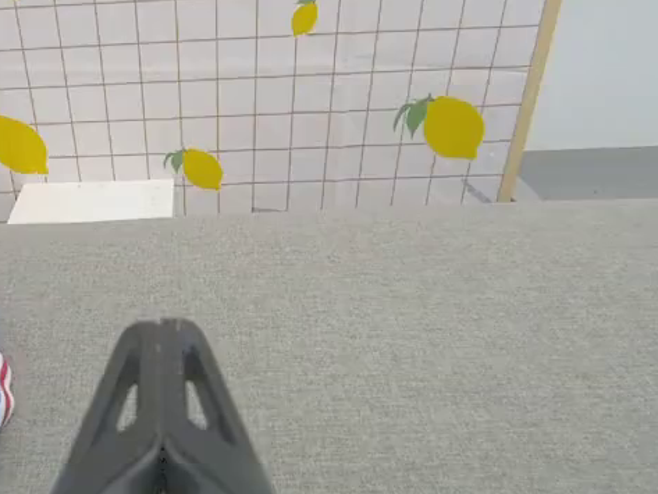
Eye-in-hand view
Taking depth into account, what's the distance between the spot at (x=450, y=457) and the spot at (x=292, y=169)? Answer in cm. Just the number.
72.6
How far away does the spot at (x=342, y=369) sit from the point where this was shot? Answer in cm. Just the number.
31.7
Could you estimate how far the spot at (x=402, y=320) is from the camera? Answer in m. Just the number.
0.353
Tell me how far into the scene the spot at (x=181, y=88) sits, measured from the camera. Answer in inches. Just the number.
34.6
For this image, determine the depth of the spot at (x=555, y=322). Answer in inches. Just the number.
14.4
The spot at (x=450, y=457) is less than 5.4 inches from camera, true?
No
